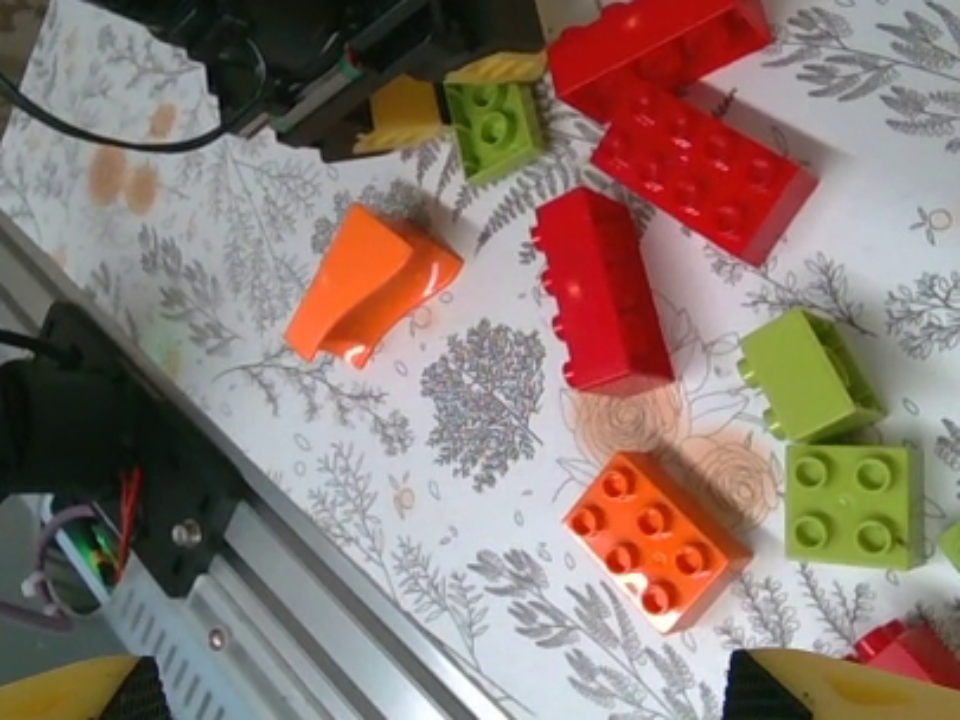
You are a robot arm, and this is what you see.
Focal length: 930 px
Input: The orange brick located at (653, 536) length (inches)? Return JSON.
Output: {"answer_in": 1.9}
Input: will need to grip the orange brick located at (653, 536), how wide is it
I need it in inches. Return JSON.
Output: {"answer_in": 1.3}
Input: what is distance between the orange brick located at (653, 536) and the red lego located at (596, 280)
I need it in inches. Return JSON.
Output: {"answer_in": 3.1}
Input: Depth estimate for the red lego located at (596, 280), please. I need it in inches. Return JSON.
Output: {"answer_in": 11.3}
